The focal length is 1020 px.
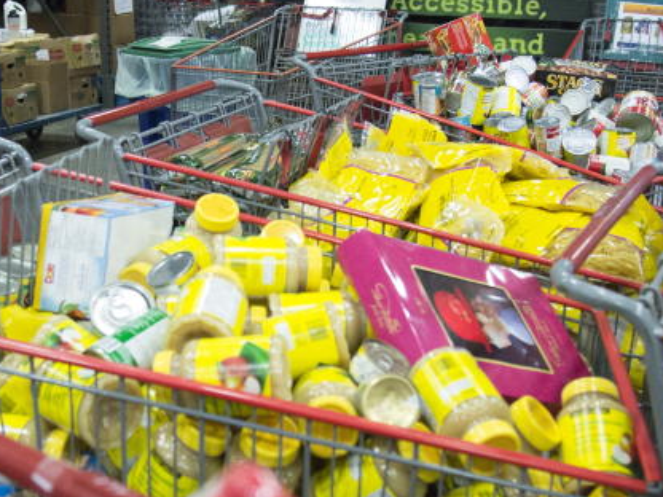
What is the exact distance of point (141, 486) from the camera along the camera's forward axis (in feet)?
6.47

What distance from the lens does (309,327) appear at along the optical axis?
2202mm

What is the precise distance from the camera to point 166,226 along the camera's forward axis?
271 centimetres

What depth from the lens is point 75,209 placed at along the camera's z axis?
253 centimetres

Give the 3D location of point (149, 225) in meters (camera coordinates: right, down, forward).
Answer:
(-0.47, -0.06, 2.62)

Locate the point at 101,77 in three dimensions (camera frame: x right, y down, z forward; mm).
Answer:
(-2113, -1570, 9225)

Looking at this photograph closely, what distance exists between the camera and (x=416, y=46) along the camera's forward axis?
5790 millimetres

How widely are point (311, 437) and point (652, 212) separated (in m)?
2.14

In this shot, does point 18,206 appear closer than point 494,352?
No

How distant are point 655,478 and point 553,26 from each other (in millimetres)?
5092

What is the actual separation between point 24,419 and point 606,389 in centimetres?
119

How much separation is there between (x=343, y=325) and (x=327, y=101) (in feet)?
8.38

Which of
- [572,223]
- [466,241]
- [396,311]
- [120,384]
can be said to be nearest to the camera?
[120,384]

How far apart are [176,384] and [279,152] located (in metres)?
2.01

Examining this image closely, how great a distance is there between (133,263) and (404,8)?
456 centimetres

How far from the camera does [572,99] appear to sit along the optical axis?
4.75 metres

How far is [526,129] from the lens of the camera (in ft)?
14.7

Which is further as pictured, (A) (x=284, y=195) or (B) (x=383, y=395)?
(A) (x=284, y=195)

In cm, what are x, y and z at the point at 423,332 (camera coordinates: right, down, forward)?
(19, 18, 220)

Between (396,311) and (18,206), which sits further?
(18,206)

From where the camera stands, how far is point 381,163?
141 inches

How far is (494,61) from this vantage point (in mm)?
5092

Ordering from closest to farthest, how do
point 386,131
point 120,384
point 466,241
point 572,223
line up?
1. point 120,384
2. point 466,241
3. point 572,223
4. point 386,131
